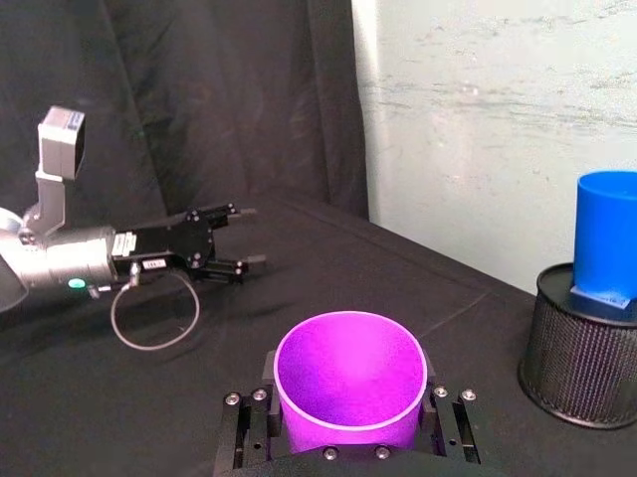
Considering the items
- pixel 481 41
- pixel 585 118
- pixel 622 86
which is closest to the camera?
pixel 622 86

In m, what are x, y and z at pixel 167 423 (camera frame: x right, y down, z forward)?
(-0.131, 0.161, 0.339)

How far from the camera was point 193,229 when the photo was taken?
41.7 centimetres

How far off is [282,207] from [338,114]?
0.281 meters

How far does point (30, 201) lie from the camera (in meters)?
0.703

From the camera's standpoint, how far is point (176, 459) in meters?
0.307

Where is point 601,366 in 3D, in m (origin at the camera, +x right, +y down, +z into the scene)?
(0.198, 0.089, 0.271)

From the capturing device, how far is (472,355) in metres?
0.376

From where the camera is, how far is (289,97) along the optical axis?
2.809ft

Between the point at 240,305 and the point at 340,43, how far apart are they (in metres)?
0.665

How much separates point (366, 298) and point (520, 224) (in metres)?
0.428

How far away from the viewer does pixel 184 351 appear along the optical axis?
0.425 m

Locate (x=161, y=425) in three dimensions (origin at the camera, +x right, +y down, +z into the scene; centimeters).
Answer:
(-13.6, 16.2, 33.8)

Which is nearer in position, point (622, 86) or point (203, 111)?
point (622, 86)

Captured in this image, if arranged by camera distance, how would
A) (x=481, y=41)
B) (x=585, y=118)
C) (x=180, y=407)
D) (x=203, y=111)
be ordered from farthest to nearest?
1. (x=203, y=111)
2. (x=481, y=41)
3. (x=585, y=118)
4. (x=180, y=407)

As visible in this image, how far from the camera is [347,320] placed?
16.1 cm

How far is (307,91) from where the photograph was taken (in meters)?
0.865

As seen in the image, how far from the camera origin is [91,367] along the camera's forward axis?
416mm

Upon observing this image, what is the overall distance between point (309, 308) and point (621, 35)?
0.551 metres

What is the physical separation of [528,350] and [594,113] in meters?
0.438

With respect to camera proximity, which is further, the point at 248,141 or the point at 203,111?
the point at 248,141

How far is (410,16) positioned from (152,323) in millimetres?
778

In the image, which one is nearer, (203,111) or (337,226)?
(337,226)
